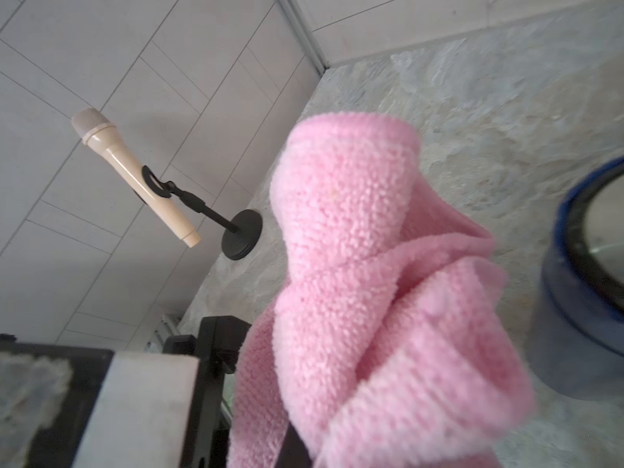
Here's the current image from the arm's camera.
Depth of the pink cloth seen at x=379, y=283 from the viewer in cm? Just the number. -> 6.0
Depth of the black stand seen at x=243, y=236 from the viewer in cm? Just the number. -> 58.5
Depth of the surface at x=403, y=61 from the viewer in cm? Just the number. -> 56.5
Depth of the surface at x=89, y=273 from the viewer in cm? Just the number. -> 53.8
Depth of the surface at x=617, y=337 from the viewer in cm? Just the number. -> 8.7
